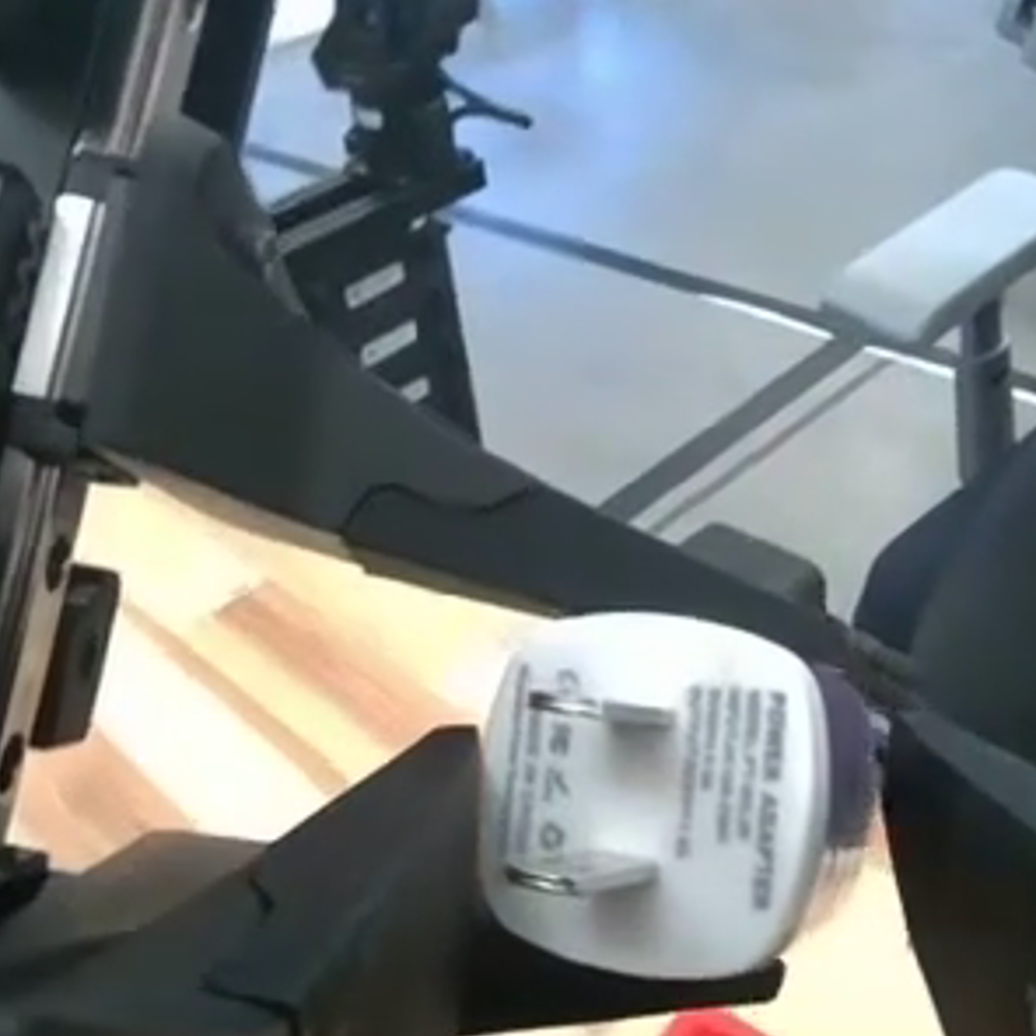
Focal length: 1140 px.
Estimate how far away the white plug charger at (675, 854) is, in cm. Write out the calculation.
Real size: about 2.9 cm
Endpoints: (672, 982), (683, 618)
Size in pixels = sqrt((683 - 672)^2 + (982 - 618)^2) = 364 px
Distance = focal length * real size / size in pixels = 1140 * 2.9 / 364 = 9.1 cm
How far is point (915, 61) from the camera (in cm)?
347.2
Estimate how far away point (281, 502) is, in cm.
10.1
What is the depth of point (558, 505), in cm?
11.0
